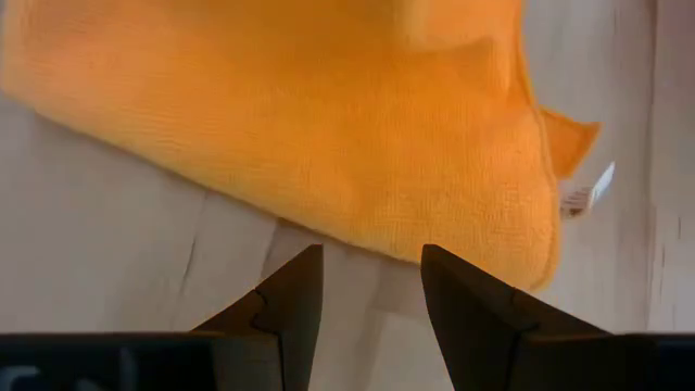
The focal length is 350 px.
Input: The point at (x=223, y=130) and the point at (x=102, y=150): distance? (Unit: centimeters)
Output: 4.4 centimeters
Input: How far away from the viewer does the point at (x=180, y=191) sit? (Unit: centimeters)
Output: 13.2 centimeters
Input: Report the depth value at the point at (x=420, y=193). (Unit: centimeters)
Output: 13.8 centimeters
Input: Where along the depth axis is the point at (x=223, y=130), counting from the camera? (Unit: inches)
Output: 5.1 inches
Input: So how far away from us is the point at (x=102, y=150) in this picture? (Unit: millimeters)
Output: 128 millimeters
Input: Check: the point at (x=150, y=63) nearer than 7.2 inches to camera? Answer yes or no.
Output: yes
